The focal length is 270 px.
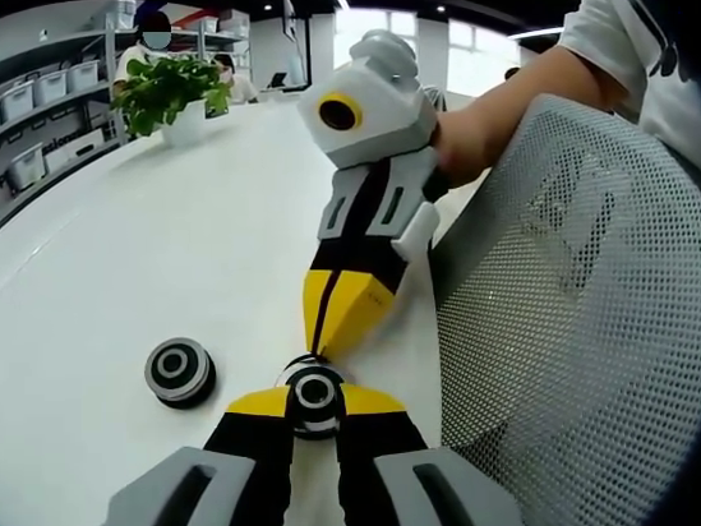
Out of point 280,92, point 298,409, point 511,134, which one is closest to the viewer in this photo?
point 298,409

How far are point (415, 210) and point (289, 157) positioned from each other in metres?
0.393

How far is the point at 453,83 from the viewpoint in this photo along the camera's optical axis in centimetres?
401.6

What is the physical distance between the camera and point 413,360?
0.160 meters

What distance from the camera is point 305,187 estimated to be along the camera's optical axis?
35.5cm

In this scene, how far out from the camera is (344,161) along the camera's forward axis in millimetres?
184

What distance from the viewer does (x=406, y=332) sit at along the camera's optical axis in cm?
17.7

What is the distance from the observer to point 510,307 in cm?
16.4

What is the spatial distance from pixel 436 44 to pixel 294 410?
566.9 centimetres

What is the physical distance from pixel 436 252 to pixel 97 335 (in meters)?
0.313

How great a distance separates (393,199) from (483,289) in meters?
0.109

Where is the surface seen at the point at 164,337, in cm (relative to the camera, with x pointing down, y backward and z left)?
(5.3, -15.2, 12.9)

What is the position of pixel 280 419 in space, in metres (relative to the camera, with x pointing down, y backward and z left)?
(0.053, -0.078, 0.023)

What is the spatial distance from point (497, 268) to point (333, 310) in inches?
5.33

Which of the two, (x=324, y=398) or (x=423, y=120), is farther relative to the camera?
(x=423, y=120)

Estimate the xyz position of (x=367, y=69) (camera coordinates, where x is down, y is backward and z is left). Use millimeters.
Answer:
(-107, -123, -12)

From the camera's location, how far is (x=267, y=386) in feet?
0.453

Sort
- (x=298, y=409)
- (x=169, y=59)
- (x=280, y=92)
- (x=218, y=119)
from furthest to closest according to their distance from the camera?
(x=280, y=92) > (x=218, y=119) > (x=169, y=59) > (x=298, y=409)

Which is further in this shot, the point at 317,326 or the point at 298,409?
the point at 317,326

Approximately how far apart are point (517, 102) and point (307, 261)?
239mm

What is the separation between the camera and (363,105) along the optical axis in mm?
135

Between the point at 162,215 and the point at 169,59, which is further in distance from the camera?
the point at 169,59

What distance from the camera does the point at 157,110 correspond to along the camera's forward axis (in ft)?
1.634
